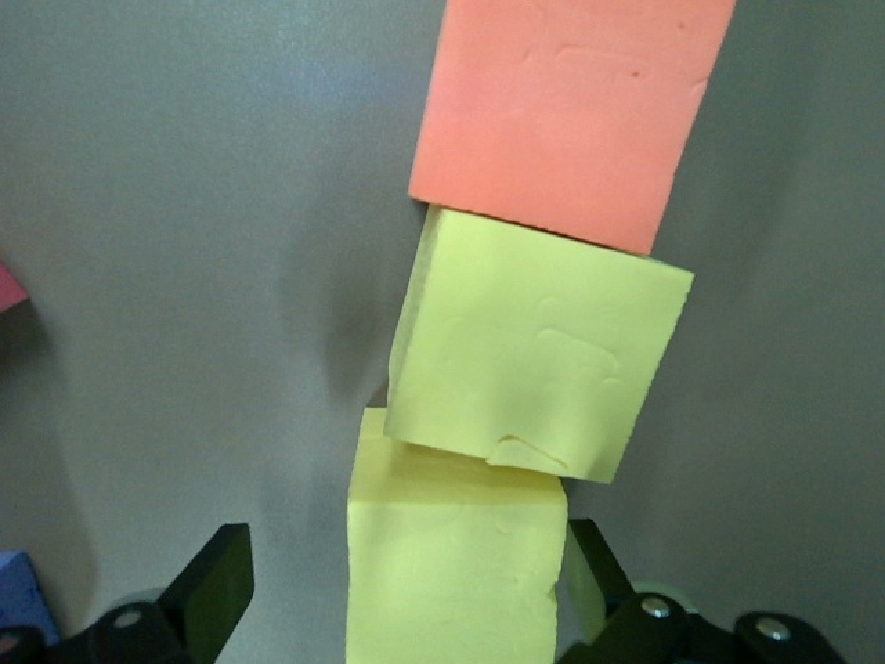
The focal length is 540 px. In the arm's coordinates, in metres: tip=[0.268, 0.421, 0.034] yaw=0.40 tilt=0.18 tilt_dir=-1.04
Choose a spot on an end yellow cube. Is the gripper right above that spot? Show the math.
End yellow cube: at (458, 567)
Where the gripper would land: (410, 529)
Gap right in the image: about 0.013 m
Gap up in the image: about 0.005 m (measured parallel to the ground, though from here the point appears below the landing spot)
Image right, in the arm's axes = (cos(yaw), sin(yaw)) = (cos(0.40), sin(0.40)) = (0.921, 0.389)
Image up, in the arm's axes = (-sin(yaw), cos(yaw)) = (-0.389, 0.921)
Move = gap right * image right + gap up * image up = 0.013 * (0.921, 0.389) + 0.005 * (-0.389, 0.921) = (0.010, 0.010) m
New position = tip + move = (0.268, 0.421) + (0.010, 0.010) = (0.278, 0.431) m
Distance to move = sqrt(0.010^2 + 0.010^2) = 0.014 m
Lined up (within 0.02 m)? 0.014 < 0.02, so yes
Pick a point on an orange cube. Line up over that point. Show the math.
Orange cube: at (567, 118)
Where the gripper would land: (410, 529)
Gap right in the image: about 0.038 m
Gap up in the image: about 0.116 m
Image right, in the arm's axes = (cos(yaw), sin(yaw)) = (cos(0.40), sin(0.40)) = (0.921, 0.389)
Image up, in the arm's axes = (-sin(yaw), cos(yaw)) = (-0.389, 0.921)
Move = gap right * image right + gap up * image up = 0.038 * (0.921, 0.389) + 0.116 * (-0.389, 0.921) = (-0.010, 0.122) m
New position = tip + move = (0.268, 0.421) + (-0.010, 0.122) = (0.258, 0.543) m
Distance to move = sqrt((-0.010)^2 + 0.122^2) = 0.122 m
Already lined up (within 0.02 m)? 0.122 >= 0.02, so no
